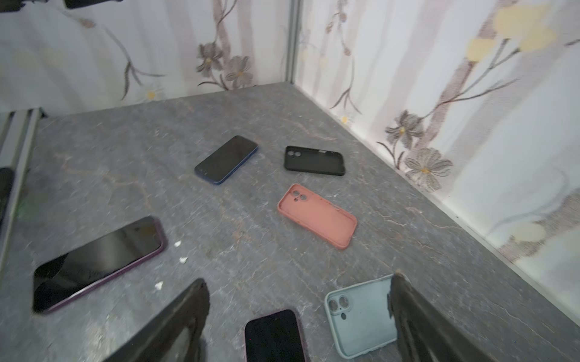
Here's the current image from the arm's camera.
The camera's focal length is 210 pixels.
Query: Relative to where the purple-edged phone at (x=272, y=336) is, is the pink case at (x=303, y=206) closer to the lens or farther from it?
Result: farther
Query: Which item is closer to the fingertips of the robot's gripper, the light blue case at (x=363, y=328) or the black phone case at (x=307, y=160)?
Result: the light blue case
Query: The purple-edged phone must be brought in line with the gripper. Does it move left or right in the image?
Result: right
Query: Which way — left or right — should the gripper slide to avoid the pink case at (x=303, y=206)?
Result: left
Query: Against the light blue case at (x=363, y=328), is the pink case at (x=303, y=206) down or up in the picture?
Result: up
